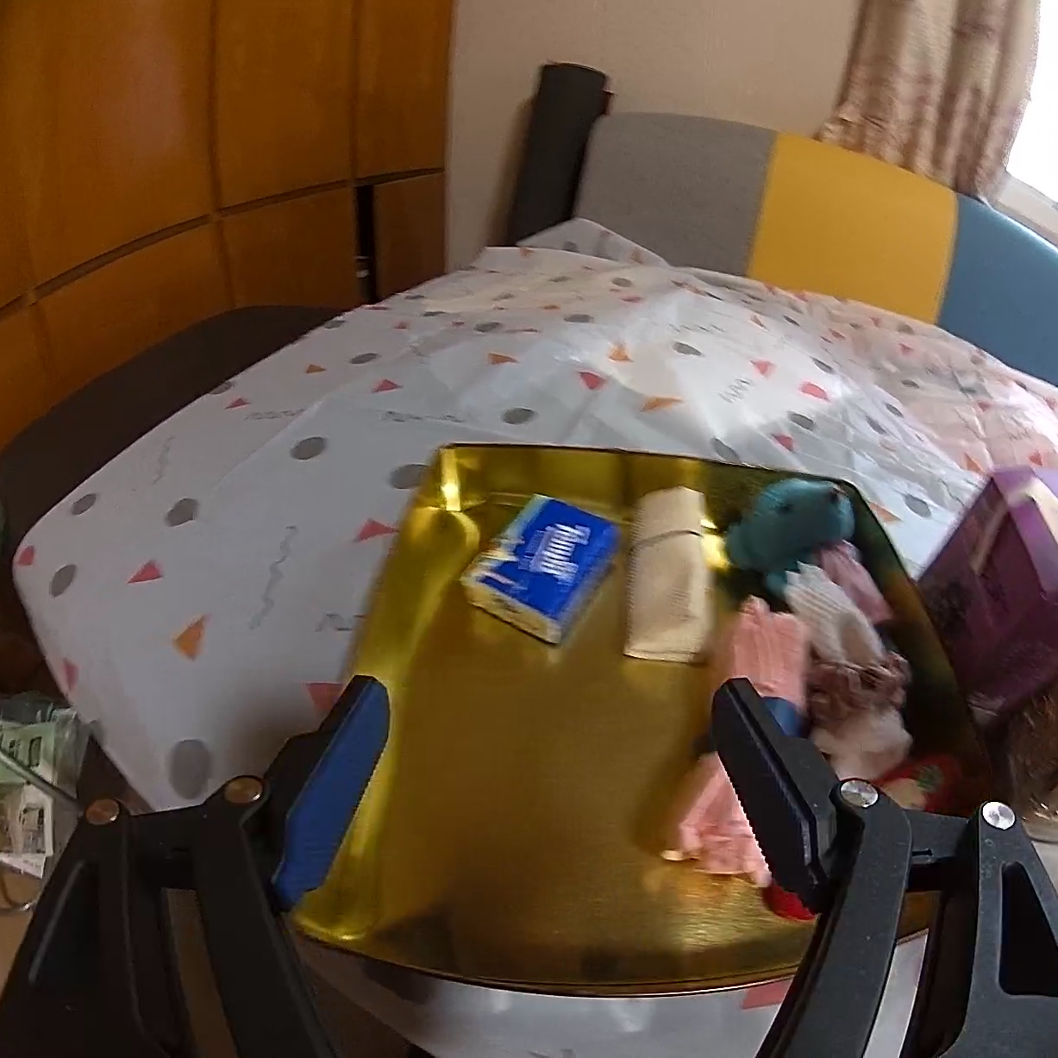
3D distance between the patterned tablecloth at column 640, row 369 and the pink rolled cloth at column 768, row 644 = 35.4 centimetres
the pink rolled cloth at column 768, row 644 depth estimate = 21.8 centimetres
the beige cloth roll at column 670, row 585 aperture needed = 4.3 centimetres
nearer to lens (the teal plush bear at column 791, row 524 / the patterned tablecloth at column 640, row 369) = the teal plush bear
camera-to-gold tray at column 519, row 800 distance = 20.6 centimetres
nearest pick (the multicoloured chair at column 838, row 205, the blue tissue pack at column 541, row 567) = the blue tissue pack
